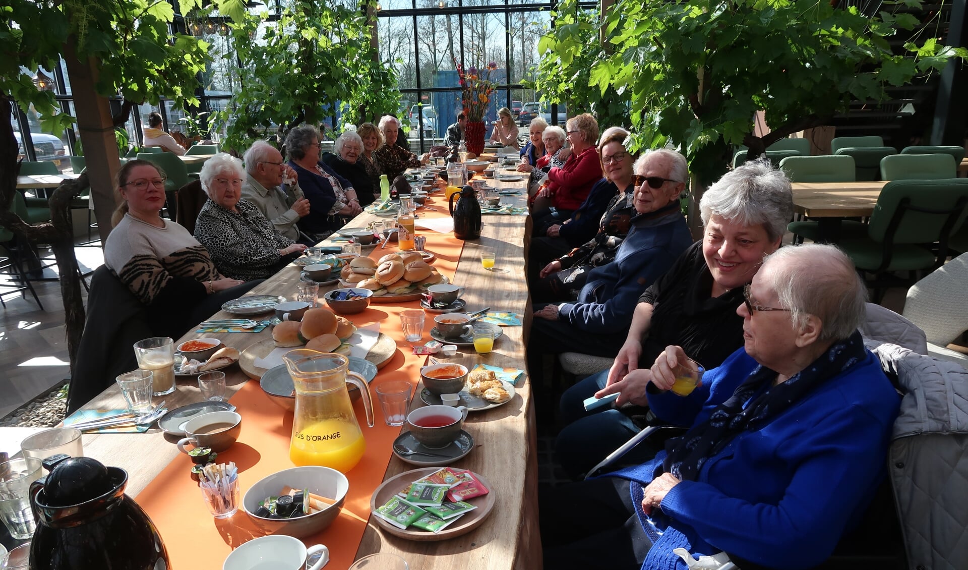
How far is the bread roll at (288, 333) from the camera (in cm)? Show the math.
Opposite edges: (273, 340), (305, 340)
Physical span ≈ 9.5 cm
Apparent span = 305 - 273 = 32 px
Focal length ≈ 620 px
Distance from the camera = focal length × physical span / apparent span = 620 × 9.5 / 32 = 184.1 cm
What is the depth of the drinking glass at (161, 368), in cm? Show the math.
Opposite edges: (155, 337), (155, 396)
Physical span ≈ 15.6 cm
Apparent span = 396 - 337 = 59 px
Distance from the camera = focal length × physical span / apparent span = 620 × 15.6 / 59 = 163.9 cm
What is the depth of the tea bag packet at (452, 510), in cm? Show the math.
Opposite edges: (423, 508), (475, 506)
Physical span ≈ 9.5 cm
Apparent span = √((475 - 423)² + (508 - 506)²) = 52 px
Distance from the camera = focal length × physical span / apparent span = 620 × 9.5 / 52 = 113.3 cm
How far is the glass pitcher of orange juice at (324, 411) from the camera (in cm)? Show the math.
Opposite edges: (333, 353), (333, 469)
Physical span ≈ 23.4 cm
Apparent span = 469 - 353 = 116 px
Distance from the camera = focal length × physical span / apparent span = 620 × 23.4 / 116 = 125.1 cm
